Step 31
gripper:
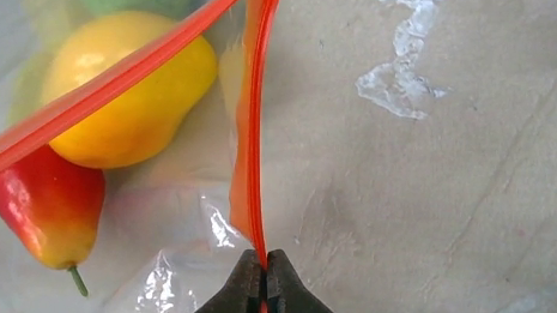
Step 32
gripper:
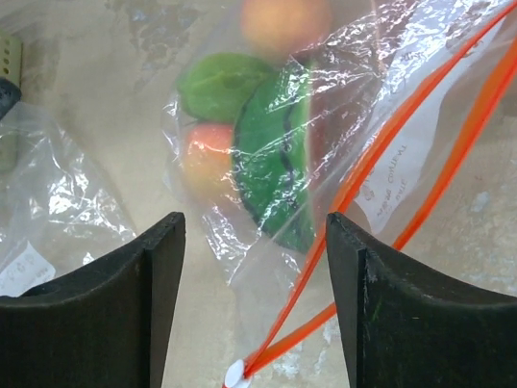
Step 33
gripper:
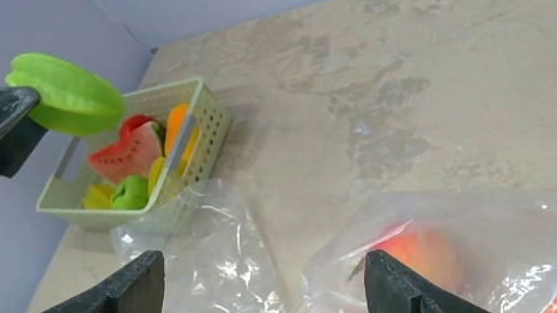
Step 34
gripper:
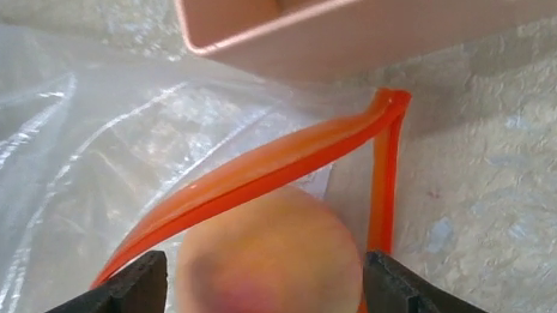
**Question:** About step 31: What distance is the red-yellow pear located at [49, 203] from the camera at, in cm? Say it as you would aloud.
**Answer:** Twenty-five centimetres

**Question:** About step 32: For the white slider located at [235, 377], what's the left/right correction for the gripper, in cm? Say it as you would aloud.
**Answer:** One centimetre to the left

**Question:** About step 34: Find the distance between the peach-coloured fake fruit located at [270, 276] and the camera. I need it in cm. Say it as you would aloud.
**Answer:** Sixteen centimetres

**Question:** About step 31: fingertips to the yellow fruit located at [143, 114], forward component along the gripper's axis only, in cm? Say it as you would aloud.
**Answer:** Nine centimetres

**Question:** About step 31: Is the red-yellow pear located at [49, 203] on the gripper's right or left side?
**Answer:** Left

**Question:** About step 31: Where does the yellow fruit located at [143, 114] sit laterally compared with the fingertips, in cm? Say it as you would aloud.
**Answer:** Six centimetres to the left

